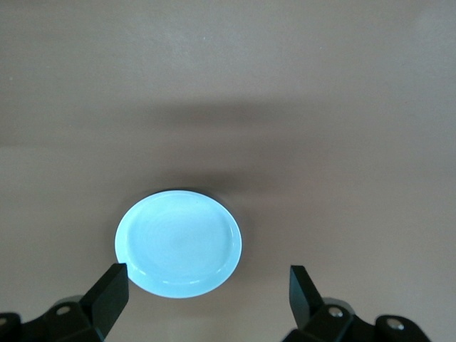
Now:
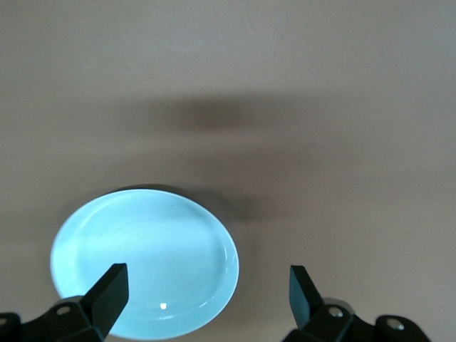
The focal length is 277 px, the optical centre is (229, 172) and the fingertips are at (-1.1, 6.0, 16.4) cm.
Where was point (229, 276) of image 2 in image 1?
[235, 251]
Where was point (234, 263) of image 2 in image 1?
[238, 241]
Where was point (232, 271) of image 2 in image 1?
[237, 247]
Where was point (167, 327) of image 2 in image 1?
[191, 289]
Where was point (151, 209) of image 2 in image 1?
[178, 205]
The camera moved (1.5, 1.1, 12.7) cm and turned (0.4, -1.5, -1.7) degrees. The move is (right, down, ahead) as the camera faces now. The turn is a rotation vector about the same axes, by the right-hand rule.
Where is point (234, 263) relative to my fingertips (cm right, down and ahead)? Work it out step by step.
Same point in image 1: (238, 241)
Lens distortion: small
Corrected for the turn = (238, 241) rotated by (-0.4, 1.5, 1.7) degrees = (243, 243)
Shift in y = 243 - 263 = -20 px
Pixels from centre = 243 - 172 = 71 px
Depth = (focal length * move down - pixels from centre * move ahead) / shift = (277 * 1.1 - 71 * 12.7) / (-20) = (304.7 - 901.7) / (-20) = -597 / (-20) = 29.9 cm
Right of the camera = (x - centre x) * depth / focal length = (234 - 229) * 29.9 / 277 = 0.5 cm
Down from the camera = (y - centre y) * depth / focal length = (263 - 172) * 29.9 / 277 = 9.8 cm
Offset = (right, down, depth) - fingertips = (0.5, 9.8, 29.9) - (-1.1, 6.0, 16.4) = (1.6, 3.8, 13.5) cm
Between the fingers? no
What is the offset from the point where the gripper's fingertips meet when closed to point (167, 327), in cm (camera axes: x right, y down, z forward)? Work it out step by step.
Same point in image 1: (191, 289)
Lens distortion: small
Corrected for the turn = (191, 289) rotated by (-0.4, 1.5, 1.7) degrees = (195, 290)
Shift in y = 290 - 327 = -37 px
Pixels from centre = 290 - 172 = 118 px
Depth = (focal length * move down - pixels from centre * move ahead) / shift = (277 * 1.1 - 118 * 12.7) / (-37) = (304.7 - 1498.6) / (-37) = -1193.9 / (-37) = 32.3 cm
Right of the camera ≈ -7.3 cm
Down from the camera ≈ 18.3 cm
Offset = (right, down, depth) - fingertips = (-7.3, 18.3, 32.3) - (-1.1, 6.0, 16.4) = (-6.2, 12.3, 15.9) cm
Between the fingers? no
